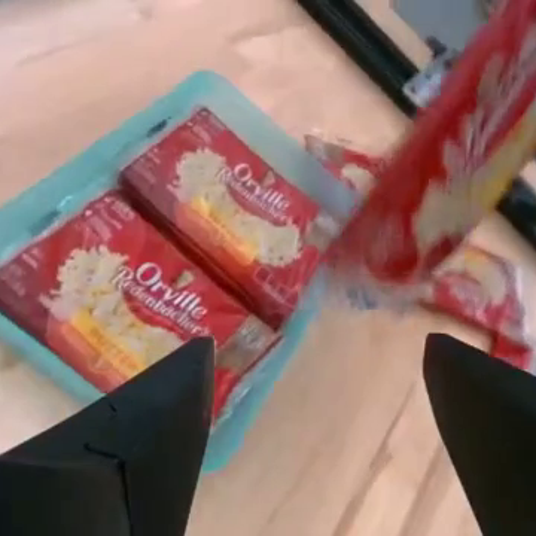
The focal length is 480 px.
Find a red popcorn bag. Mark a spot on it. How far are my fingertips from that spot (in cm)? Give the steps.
Where the fingertips would meet: at (322, 357), depth ≈ 11.0 cm
Red popcorn bag: at (100, 289), depth ≈ 29.6 cm
Ahead = object depth − fingertip depth = 29.6 − 11.0 = 18.6 cm
Right of the fingertips ≈ -11.9 cm
Down from the fingertips ≈ -0.9 cm
Distance = √(ahead² + right² + down²) = √(18.6² + (-11.9)² + (-0.9)²) = 22.1 cm
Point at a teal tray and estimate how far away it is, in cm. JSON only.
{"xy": [76, 183], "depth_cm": 30.9}
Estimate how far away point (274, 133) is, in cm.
39.2
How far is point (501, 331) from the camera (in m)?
0.50
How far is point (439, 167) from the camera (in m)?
0.18
